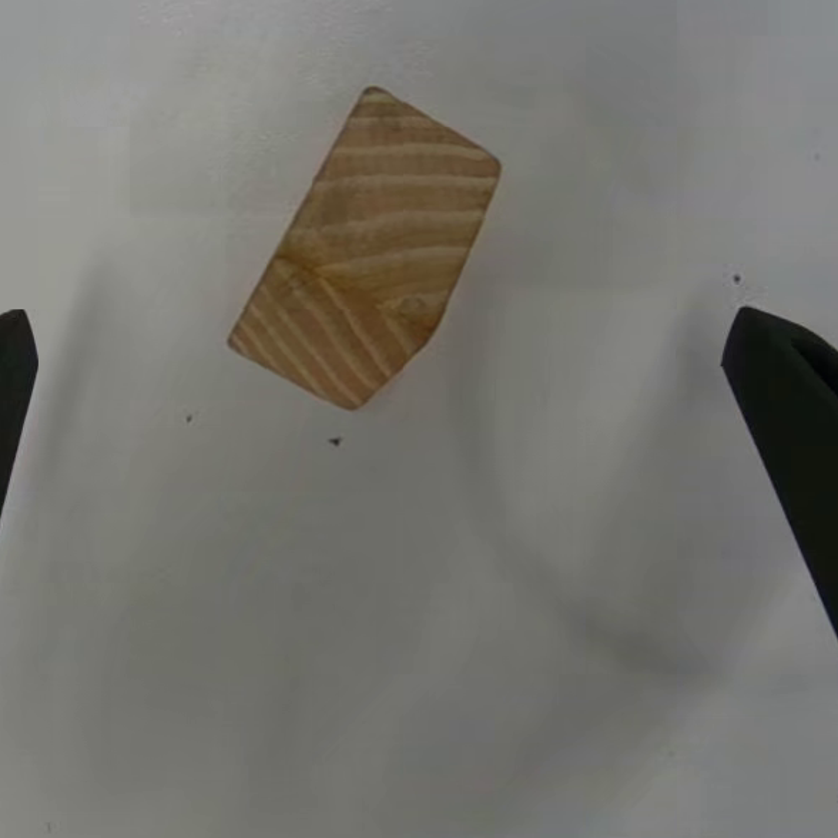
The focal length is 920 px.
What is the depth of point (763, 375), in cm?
11.4
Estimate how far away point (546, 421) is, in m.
0.155
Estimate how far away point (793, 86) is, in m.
0.135
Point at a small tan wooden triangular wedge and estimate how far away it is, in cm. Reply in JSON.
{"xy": [359, 278], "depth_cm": 12.7}
